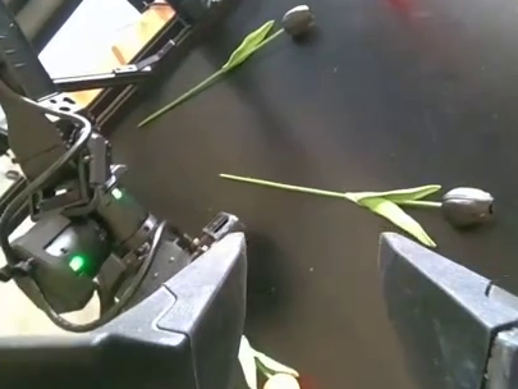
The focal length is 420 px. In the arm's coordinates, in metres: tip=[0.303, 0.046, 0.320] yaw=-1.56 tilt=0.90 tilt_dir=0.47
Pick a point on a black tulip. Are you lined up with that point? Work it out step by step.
Black tulip: at (467, 200)
Spot straight below the gripper: (471, 331)
Offset right in the image ≈ 0.018 m
Offset up in the image ≈ 0.112 m
Image right, in the arm's axes = (cos(yaw), sin(yaw)) = (cos(-1.56), sin(-1.56)) = (0.011, -1.000)
Image up, in the arm's axes = (-sin(yaw), cos(yaw)) = (1.000, 0.011)
Move = offset right * image right + offset up * image up = 0.018 * (0.011, -1.000) + 0.112 * (1.000, 0.011) = (0.112, -0.017) m
Target = tip + move = (0.303, 0.046) + (0.112, -0.017) = (0.415, 0.029) m
Length of the move = sqrt(0.112^2 + (-0.017)^2) = 0.113 m
Lined up (within 0.02 m)? 0.113 >= 0.02, so no
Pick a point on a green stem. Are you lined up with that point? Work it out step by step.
Green stem: at (321, 192)
Spot straight below the gripper: (471, 331)
Offset right in the image ≈ -0.138 m
Offset up in the image ≈ 0.159 m
Image right, in the arm's axes = (cos(yaw), sin(yaw)) = (cos(-1.56), sin(-1.56)) = (0.011, -1.000)
Image up, in the arm's axes = (-sin(yaw), cos(yaw)) = (1.000, 0.011)
Move = offset right * image right + offset up * image up = -0.138 * (0.011, -1.000) + 0.159 * (1.000, 0.011) = (0.157, 0.140) m
Target = tip + move = (0.303, 0.046) + (0.157, 0.140) = (0.460, 0.186) m
Length of the move = sqrt(0.157^2 + 0.140^2) = 0.210 m
Lined up (within 0.02 m)? 0.210 >= 0.02, so no
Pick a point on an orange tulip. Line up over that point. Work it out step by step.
Orange tulip: at (279, 388)
Spot straight below the gripper: (471, 331)
Offset right in the image ≈ -0.179 m
Offset up in the image ≈ -0.050 m
Image right, in the arm's axes = (cos(yaw), sin(yaw)) = (cos(-1.56), sin(-1.56)) = (0.011, -1.000)
Image up, in the arm's axes = (-sin(yaw), cos(yaw)) = (1.000, 0.011)
Move = offset right * image right + offset up * image up = -0.179 * (0.011, -1.000) + (-0.050) * (1.000, 0.011) = (-0.052, 0.178) m
Target = tip + move = (0.303, 0.046) + (-0.052, 0.178) = (0.251, 0.224) m
Length of the move = sqrt((-0.052)^2 + 0.178^2) = 0.185 m
Lined up to begin with (within 0.02 m)? 0.185 >= 0.02, so no
